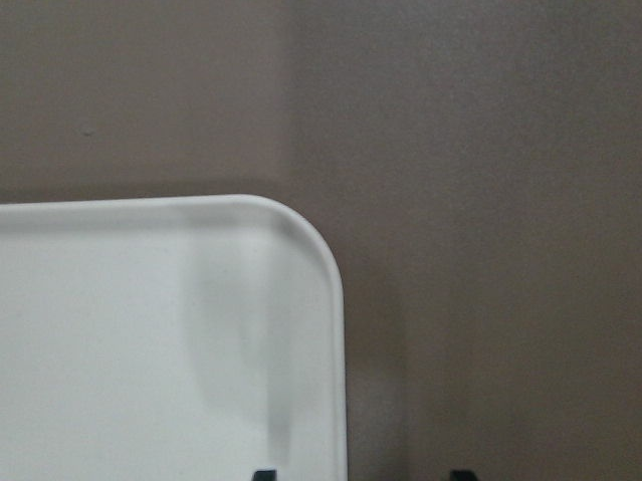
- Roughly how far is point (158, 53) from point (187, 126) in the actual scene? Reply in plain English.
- The straight-line distance between point (158, 53) and point (187, 126) is 29mm.
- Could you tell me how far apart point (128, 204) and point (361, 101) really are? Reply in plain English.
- A string stretched from point (128, 204) to point (361, 101) would measure 91mm.
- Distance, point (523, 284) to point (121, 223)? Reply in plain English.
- A straight line from point (523, 284) to point (121, 223) would be 144mm long.
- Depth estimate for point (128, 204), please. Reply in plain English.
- The z-distance from the camera to point (128, 204) is 170mm.
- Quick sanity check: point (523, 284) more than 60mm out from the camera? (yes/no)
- Yes
